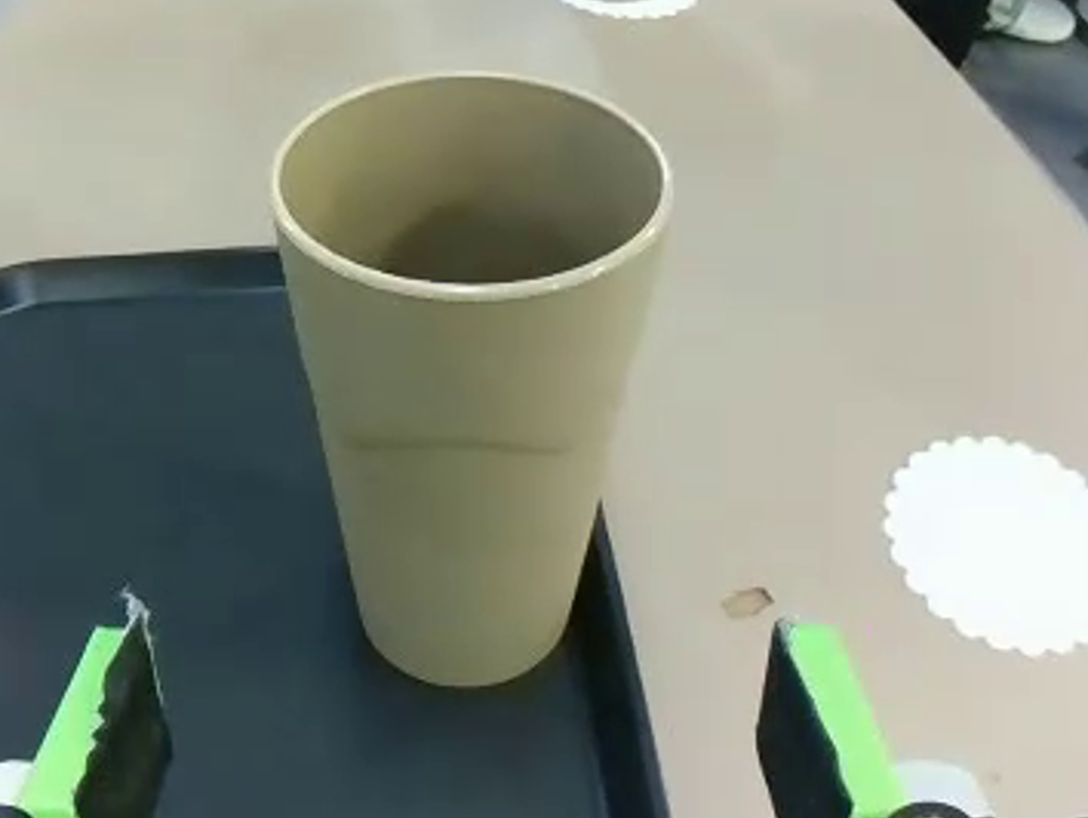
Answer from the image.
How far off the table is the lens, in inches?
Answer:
It's 11.3 inches up.
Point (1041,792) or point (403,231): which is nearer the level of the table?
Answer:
It's point (1041,792).
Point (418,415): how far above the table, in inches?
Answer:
Its height is 4.9 inches.
